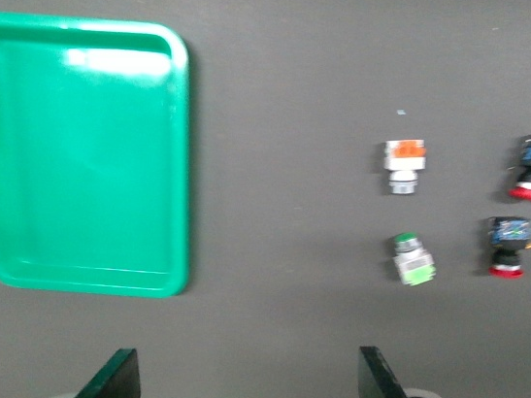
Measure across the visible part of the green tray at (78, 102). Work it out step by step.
Actual span ≈ 33.1 cm
Edge pixels: (74, 18), (74, 290)
Apparent span = 290 - 18 = 272 px
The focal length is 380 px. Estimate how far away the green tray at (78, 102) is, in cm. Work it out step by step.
Depth = focal length * actual span / apparent span = 380 * 33.1 / 272 = 46.2 cm
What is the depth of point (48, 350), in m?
0.557
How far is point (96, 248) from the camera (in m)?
0.511
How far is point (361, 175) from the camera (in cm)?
47.6
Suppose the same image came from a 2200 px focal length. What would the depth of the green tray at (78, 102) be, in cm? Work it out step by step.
Depth = focal length * actual span / apparent span = 2200 * 33.1 / 272 = 267.7 cm
